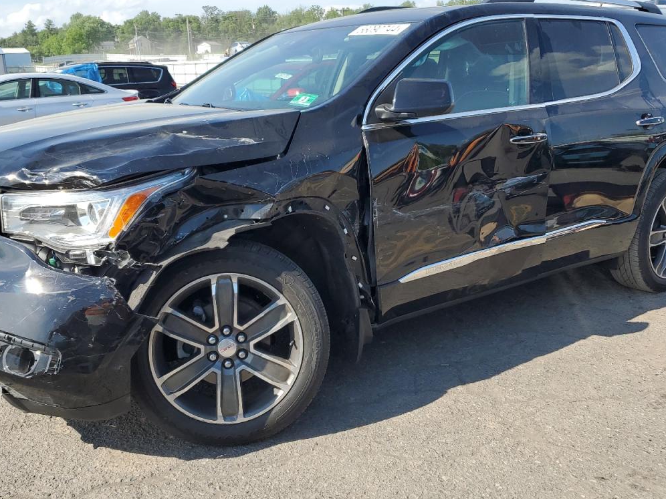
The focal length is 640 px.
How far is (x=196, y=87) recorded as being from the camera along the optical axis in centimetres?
409

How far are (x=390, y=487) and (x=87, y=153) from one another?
1.73 m

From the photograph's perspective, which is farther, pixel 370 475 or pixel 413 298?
pixel 413 298

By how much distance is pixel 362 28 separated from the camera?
356cm

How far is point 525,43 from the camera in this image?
3.68 m

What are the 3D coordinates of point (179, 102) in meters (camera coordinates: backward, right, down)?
(-3.77, -0.90, -0.86)

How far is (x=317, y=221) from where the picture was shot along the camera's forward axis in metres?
2.82

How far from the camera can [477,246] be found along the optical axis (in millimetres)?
3360

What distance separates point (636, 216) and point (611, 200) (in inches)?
14.2

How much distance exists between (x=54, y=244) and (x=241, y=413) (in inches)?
40.8

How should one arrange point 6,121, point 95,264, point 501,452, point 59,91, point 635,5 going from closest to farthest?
1. point 95,264
2. point 501,452
3. point 635,5
4. point 6,121
5. point 59,91

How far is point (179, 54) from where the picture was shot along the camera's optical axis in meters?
61.2

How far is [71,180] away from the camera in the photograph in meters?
2.32

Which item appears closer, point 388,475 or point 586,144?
point 388,475

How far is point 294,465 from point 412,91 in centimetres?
170

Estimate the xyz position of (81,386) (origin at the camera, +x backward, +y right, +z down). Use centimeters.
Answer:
(-235, -92, 50)

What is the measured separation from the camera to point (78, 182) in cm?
231

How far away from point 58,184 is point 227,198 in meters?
0.62

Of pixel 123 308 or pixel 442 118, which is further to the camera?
pixel 442 118

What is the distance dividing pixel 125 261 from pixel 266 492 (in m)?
1.04

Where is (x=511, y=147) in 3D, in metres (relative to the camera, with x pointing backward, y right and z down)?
(-3.42, 0.94, -0.54)

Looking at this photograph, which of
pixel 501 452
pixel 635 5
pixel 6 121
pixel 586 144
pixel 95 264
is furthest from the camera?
pixel 6 121

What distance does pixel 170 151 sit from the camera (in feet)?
8.04
